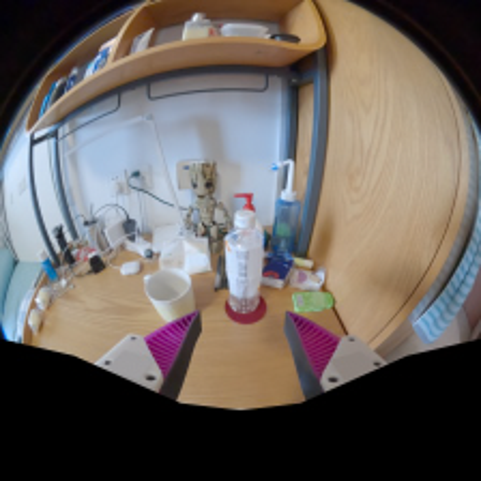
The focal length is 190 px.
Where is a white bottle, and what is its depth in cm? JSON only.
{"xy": [243, 252], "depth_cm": 26.2}
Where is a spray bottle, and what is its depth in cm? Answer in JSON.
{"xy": [288, 207], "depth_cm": 43.1}
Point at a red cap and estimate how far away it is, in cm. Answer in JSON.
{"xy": [248, 198], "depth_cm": 37.2}
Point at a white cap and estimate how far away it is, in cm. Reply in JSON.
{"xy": [243, 220], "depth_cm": 25.9}
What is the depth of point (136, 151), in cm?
46.7
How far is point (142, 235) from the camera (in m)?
0.610
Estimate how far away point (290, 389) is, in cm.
21.9
